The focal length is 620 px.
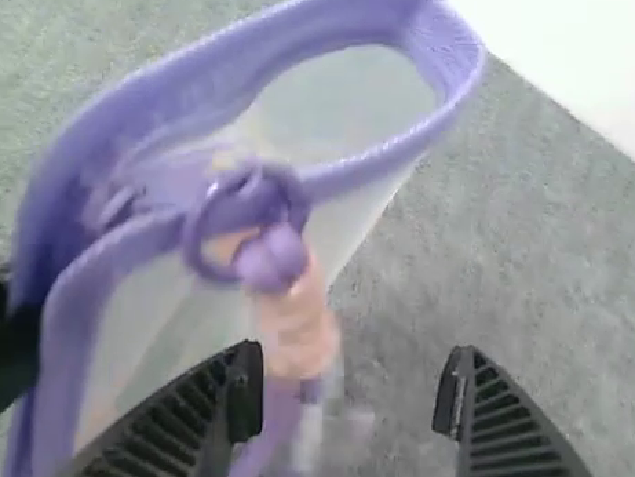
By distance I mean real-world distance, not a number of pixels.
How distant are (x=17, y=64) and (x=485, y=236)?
30.0 cm

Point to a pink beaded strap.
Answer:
(294, 327)

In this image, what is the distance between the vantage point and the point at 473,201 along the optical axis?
1.268ft

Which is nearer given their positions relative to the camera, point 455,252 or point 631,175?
point 455,252

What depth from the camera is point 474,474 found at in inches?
3.53

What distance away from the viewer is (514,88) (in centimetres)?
44.6

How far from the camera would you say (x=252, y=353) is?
125mm

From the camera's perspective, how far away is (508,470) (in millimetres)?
90

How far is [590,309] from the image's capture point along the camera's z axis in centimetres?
36.2

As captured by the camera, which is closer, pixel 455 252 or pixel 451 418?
pixel 451 418

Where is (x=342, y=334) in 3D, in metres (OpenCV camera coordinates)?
(0.013, 0.050, 0.325)

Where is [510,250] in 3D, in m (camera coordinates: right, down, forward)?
(0.115, 0.007, 0.373)

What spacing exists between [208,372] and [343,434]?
0.657 feet

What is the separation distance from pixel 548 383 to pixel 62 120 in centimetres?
30.9

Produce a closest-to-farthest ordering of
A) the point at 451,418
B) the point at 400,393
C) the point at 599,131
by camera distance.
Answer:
1. the point at 451,418
2. the point at 400,393
3. the point at 599,131

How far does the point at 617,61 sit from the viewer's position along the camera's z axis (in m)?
0.41

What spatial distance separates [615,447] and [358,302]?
15.1cm

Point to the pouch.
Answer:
(314,93)

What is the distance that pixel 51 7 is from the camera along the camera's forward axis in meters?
0.41
